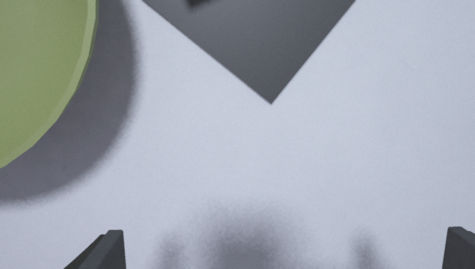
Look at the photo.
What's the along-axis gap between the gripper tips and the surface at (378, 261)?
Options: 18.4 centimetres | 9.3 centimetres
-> 9.3 centimetres
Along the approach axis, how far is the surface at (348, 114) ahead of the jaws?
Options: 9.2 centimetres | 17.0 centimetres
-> 9.2 centimetres
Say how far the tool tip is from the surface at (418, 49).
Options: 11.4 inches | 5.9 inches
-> 5.9 inches
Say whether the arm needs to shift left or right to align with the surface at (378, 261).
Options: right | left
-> right
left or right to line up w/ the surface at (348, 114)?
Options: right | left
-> right
